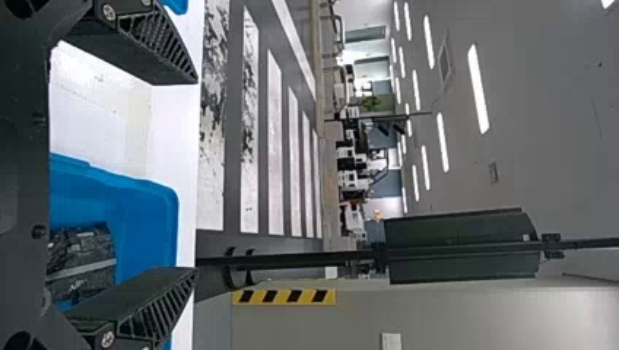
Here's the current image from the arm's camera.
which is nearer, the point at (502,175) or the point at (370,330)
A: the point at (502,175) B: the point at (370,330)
B

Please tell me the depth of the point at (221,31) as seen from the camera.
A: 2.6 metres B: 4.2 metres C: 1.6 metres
A

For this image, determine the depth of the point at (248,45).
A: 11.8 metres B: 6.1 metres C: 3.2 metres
C

